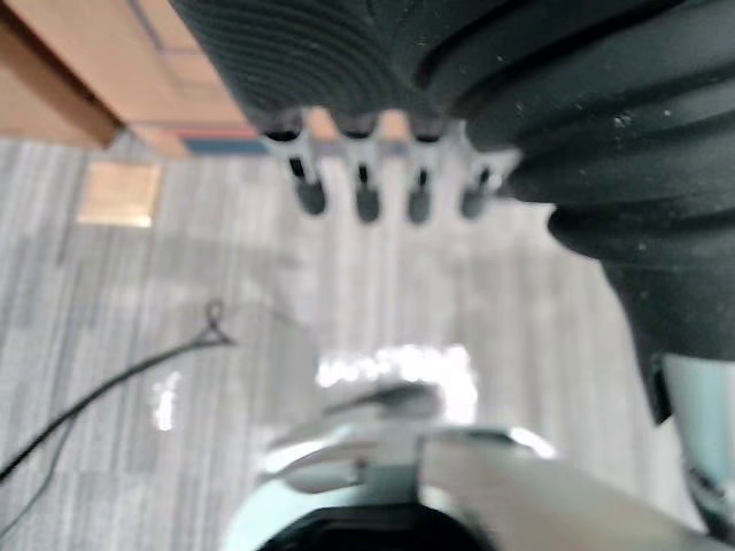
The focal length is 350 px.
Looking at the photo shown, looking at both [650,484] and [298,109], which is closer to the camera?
[298,109]

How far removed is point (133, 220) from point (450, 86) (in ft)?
2.40

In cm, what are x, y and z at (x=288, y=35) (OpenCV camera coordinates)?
(-1.8, -5.1, 7.0)

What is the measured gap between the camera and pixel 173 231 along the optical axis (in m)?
0.63

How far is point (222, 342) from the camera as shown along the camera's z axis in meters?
0.60

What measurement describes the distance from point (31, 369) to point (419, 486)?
739 millimetres

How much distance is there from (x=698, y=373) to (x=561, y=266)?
2.163 ft

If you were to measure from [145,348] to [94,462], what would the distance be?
19.1 centimetres

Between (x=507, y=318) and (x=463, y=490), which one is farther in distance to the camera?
(x=507, y=318)

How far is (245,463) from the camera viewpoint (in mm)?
562

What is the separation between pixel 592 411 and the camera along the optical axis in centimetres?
60.6

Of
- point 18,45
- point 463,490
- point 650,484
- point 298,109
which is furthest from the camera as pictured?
point 650,484

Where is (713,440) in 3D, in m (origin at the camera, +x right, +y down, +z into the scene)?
(0.092, 0.042, 0.094)

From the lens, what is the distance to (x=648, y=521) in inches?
4.21

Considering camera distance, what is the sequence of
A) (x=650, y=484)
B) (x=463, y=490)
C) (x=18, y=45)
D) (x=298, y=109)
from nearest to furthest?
(x=298, y=109) → (x=463, y=490) → (x=18, y=45) → (x=650, y=484)

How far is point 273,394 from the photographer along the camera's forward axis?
582 millimetres

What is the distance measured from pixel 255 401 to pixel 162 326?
0.686 feet

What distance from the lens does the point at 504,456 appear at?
0.15 meters

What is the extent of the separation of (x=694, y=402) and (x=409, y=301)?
0.56 metres

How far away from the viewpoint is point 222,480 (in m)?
0.56

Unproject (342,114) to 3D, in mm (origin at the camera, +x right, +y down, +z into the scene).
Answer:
(-10, -48, 95)

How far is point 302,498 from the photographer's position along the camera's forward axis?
15.8cm

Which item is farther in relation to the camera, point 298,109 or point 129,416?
point 129,416
